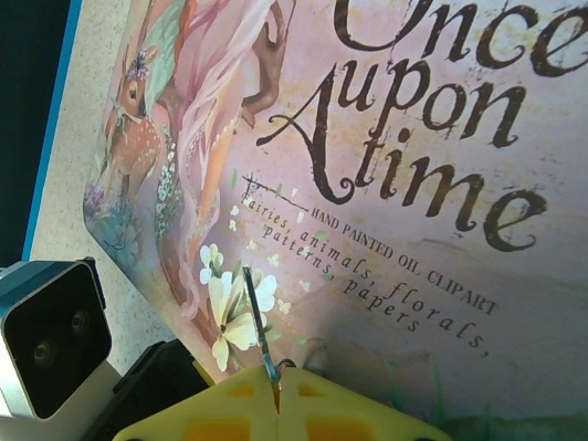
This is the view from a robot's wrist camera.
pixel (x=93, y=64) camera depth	45.3cm
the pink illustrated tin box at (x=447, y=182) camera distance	8.0cm
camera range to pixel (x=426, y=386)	7.9cm
